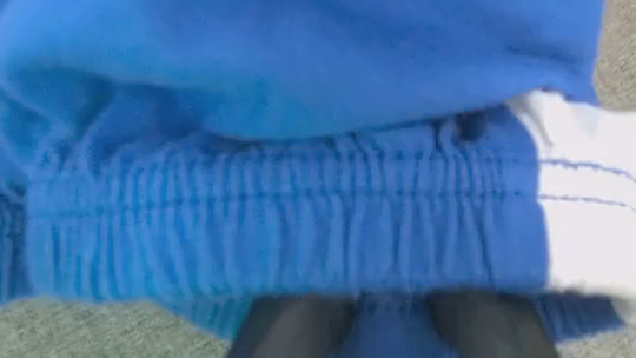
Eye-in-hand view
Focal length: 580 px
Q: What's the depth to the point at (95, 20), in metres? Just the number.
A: 0.071
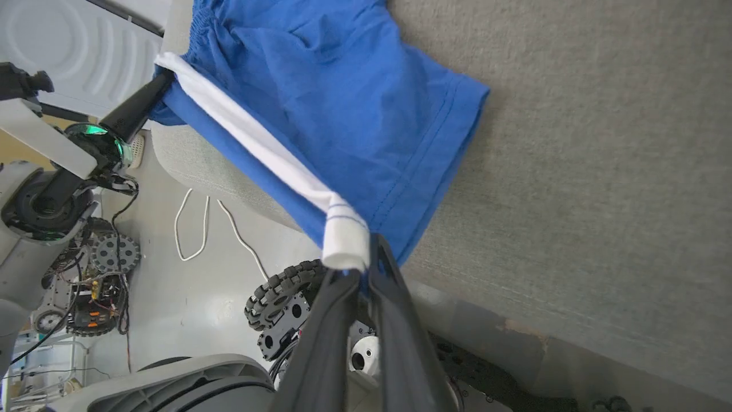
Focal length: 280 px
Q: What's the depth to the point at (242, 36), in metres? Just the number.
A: 0.247
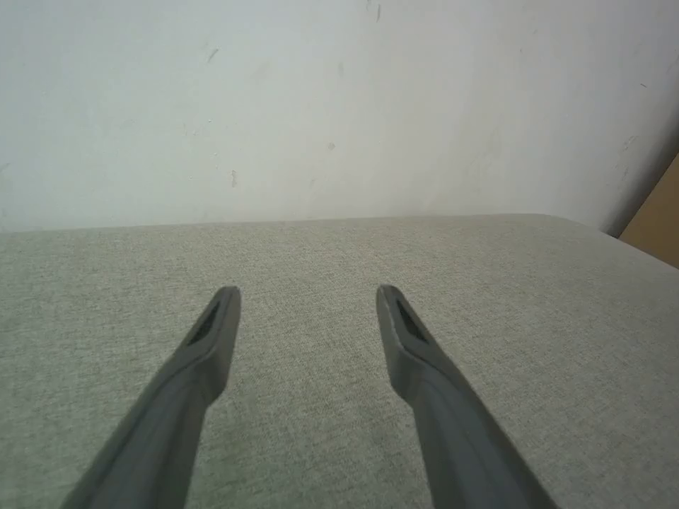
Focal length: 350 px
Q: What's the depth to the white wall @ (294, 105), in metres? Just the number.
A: 0.403
